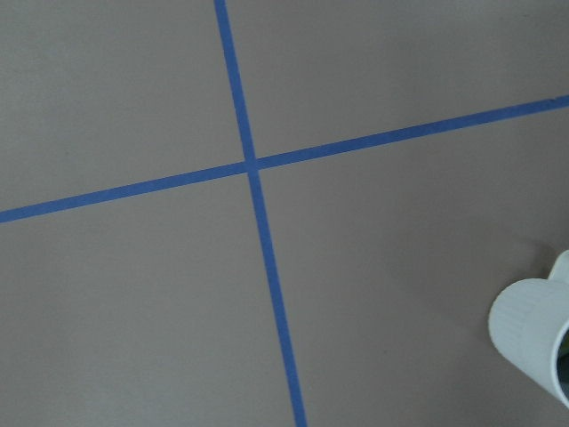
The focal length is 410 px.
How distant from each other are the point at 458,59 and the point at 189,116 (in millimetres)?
239

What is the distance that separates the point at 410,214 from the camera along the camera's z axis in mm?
361

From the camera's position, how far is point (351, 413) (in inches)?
14.26

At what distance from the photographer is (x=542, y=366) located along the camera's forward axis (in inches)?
11.07

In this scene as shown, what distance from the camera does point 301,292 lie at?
363mm

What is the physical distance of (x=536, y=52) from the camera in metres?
0.357

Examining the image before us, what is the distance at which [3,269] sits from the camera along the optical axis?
0.369m

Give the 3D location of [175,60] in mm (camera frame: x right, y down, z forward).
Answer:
(-96, -137, 364)

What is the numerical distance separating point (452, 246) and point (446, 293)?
0.041m

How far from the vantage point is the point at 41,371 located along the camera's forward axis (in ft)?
1.207

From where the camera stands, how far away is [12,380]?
0.369 m

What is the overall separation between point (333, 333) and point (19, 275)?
0.934ft

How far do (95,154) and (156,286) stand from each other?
0.128m

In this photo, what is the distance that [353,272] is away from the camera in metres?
0.362

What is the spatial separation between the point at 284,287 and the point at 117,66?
0.802 ft

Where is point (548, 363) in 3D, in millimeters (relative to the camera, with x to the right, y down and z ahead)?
(175, 98, 273)

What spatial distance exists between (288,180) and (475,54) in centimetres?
19.5

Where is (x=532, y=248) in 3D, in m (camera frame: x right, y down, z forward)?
(0.215, 0.028, 0.358)
